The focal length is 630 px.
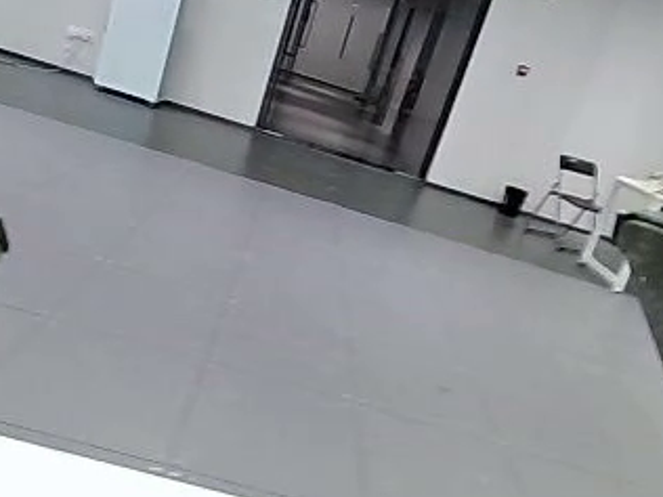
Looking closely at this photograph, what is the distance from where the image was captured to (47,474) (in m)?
0.398

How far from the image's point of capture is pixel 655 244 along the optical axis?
84mm

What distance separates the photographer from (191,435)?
1.723 m

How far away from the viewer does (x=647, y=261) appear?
0.283 ft
